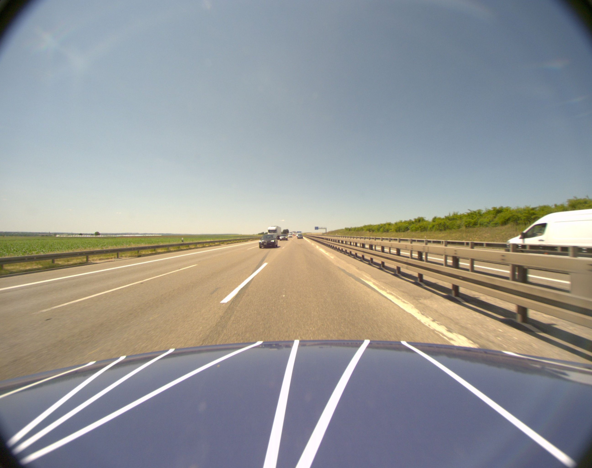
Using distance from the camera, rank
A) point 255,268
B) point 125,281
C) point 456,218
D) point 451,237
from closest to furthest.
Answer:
1. point 125,281
2. point 255,268
3. point 451,237
4. point 456,218

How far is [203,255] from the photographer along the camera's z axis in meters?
17.3

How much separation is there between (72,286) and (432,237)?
51827 mm

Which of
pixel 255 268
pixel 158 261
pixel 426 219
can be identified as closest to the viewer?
pixel 255 268

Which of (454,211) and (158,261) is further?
(454,211)

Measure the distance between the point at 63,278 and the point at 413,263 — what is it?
16422 millimetres

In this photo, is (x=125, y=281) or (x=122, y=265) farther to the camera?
(x=122, y=265)

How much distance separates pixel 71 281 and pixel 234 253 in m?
11.4

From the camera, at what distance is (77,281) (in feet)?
27.4

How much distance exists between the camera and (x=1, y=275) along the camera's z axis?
9.13 m

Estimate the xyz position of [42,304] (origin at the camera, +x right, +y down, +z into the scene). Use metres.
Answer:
(-6.66, 1.79, 5.44)

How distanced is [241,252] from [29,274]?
12227mm

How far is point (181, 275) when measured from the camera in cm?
889

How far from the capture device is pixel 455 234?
38805 millimetres

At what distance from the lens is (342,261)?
11823 mm

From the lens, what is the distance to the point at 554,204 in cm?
2835

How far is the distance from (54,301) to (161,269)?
489 centimetres

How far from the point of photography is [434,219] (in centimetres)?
5159

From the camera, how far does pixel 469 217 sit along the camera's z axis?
3938 centimetres

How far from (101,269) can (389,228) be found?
72.2 metres

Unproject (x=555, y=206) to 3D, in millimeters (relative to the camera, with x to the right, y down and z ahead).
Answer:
(35134, -4072, 28313)

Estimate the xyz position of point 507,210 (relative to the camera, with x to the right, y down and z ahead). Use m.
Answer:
(33.54, -4.13, 33.15)

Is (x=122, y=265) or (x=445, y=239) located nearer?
(x=122, y=265)
